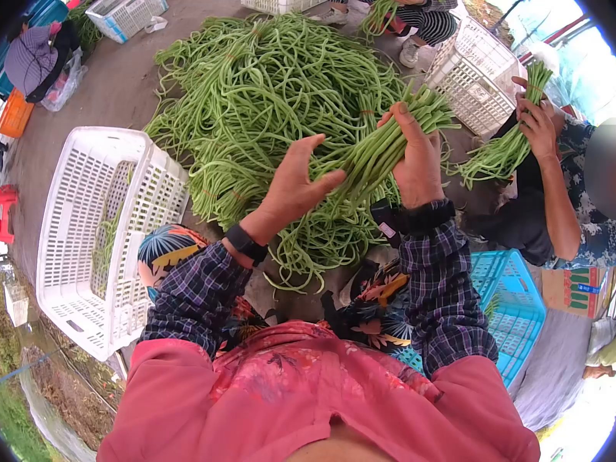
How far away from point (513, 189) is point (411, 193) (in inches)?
48.04

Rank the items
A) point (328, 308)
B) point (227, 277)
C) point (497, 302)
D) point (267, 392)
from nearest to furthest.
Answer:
point (267, 392), point (227, 277), point (328, 308), point (497, 302)

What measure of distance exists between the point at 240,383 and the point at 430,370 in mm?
228

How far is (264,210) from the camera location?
29.4 centimetres

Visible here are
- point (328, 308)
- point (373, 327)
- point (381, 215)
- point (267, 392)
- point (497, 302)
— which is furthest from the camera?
point (497, 302)

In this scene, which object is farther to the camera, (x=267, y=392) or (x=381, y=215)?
(x=381, y=215)

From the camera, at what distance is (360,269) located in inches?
29.53

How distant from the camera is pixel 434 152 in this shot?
0.248 metres

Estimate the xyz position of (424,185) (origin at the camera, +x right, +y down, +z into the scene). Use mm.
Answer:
(139, -56, 256)

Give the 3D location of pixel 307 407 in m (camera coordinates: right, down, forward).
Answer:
(0.001, 0.176, 0.189)

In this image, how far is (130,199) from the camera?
426mm

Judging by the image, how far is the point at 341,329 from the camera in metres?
0.440

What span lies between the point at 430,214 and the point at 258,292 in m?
0.607

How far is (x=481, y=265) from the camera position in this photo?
61.4cm

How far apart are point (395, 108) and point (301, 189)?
0.155 meters

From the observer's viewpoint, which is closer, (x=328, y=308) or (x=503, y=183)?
(x=328, y=308)

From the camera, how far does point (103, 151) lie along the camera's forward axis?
0.597m

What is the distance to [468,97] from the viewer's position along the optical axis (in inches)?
30.22

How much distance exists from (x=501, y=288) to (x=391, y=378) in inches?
34.88

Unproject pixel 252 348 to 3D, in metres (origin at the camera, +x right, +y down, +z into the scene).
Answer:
(-0.097, 0.207, 0.375)

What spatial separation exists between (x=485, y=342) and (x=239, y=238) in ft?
1.119

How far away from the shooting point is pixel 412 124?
0.236 meters

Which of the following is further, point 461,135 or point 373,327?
point 461,135
